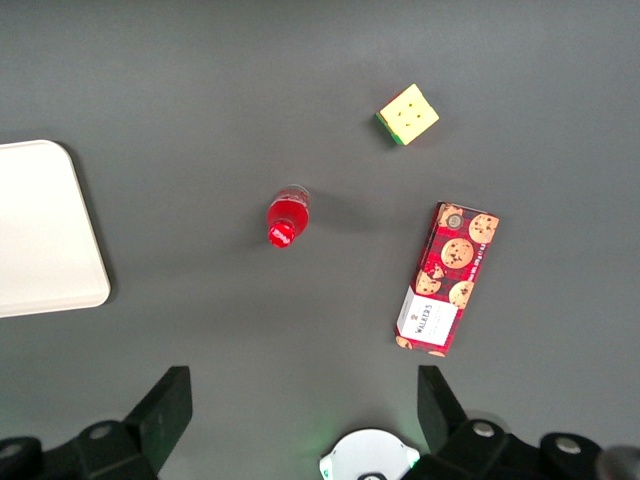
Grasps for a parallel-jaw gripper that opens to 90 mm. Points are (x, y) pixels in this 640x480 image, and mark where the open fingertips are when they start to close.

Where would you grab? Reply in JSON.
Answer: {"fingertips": [[377, 132], [431, 97]]}

